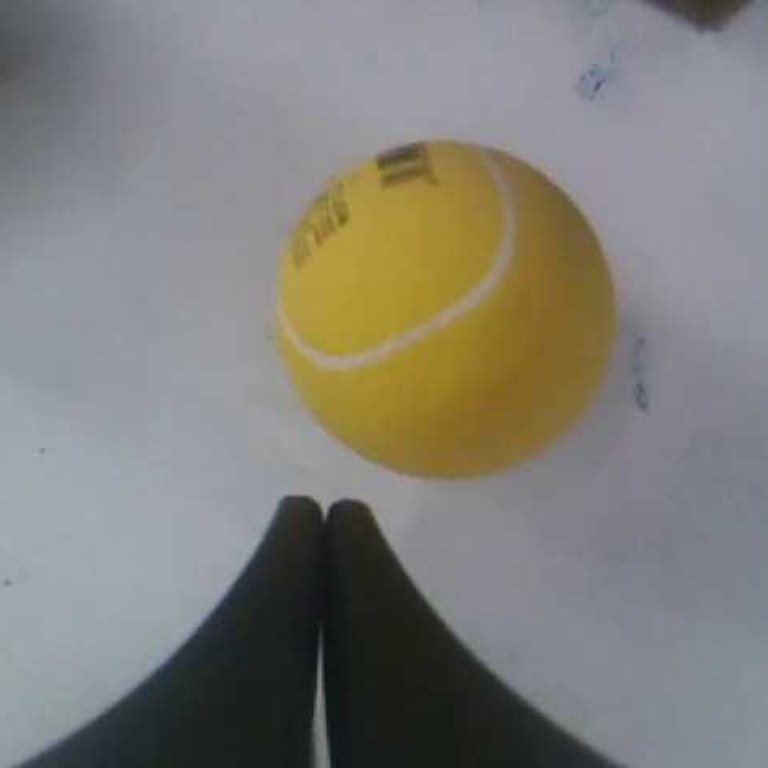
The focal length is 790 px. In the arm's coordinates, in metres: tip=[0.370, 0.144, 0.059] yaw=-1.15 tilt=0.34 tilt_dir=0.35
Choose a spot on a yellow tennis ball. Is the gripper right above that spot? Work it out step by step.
Yellow tennis ball: at (445, 300)
Going straight down, the gripper lands at: (312, 495)
Offset right in the image: about 0.014 m
Offset up in the image: about 0.040 m
Image right, in the arm's axes = (cos(yaw), sin(yaw)) = (cos(-1.15), sin(-1.15)) = (0.408, -0.913)
Image up, in the arm's axes = (-sin(yaw), cos(yaw)) = (0.913, 0.408)
Move = offset right * image right + offset up * image up = 0.014 * (0.408, -0.913) + 0.040 * (0.913, 0.408) = (0.042, 0.004) m
Goal = tip + move = (0.370, 0.144) + (0.042, 0.004) = (0.412, 0.148) m
Length of the move = sqrt(0.042^2 + 0.004^2) = 0.042 m
Lined up (within 0.02 m)? 0.042 >= 0.02, so no
